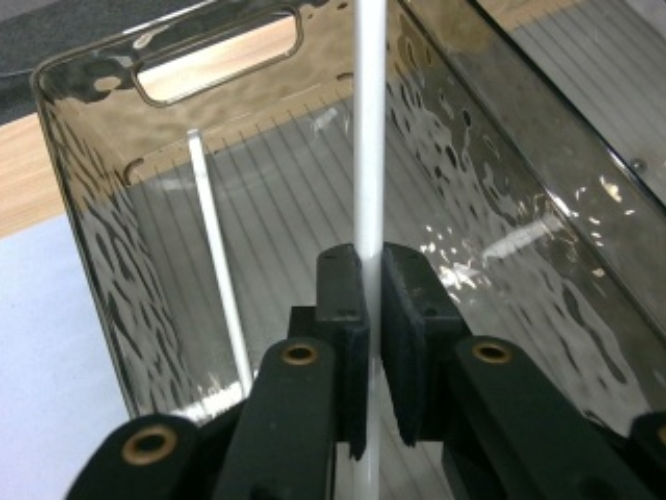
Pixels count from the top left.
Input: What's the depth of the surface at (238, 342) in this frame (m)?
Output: About 0.206 m.
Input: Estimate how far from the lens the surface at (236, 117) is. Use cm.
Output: About 25.7 cm.
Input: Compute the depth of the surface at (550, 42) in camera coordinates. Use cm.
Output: About 27.7 cm.
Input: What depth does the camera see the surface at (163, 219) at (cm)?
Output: About 23.6 cm.
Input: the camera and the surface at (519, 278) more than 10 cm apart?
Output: Yes.
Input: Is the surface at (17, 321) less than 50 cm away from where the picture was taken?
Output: Yes.
